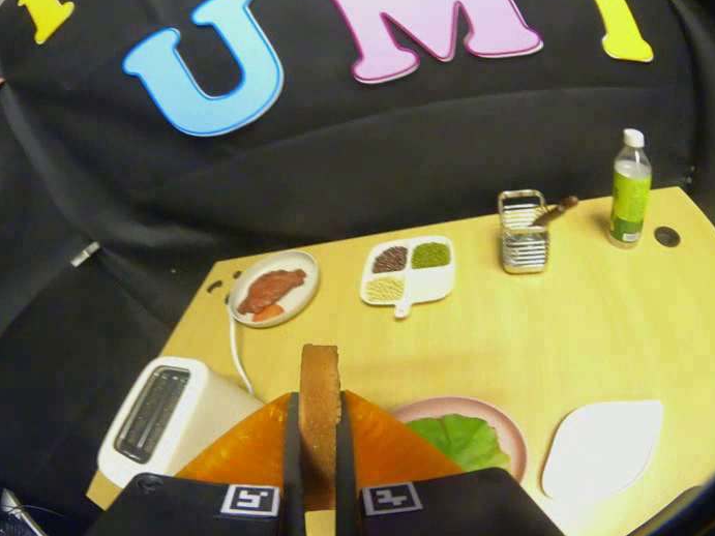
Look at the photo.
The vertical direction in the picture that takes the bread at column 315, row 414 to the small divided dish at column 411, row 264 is up.
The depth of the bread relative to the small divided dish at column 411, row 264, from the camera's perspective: closer.
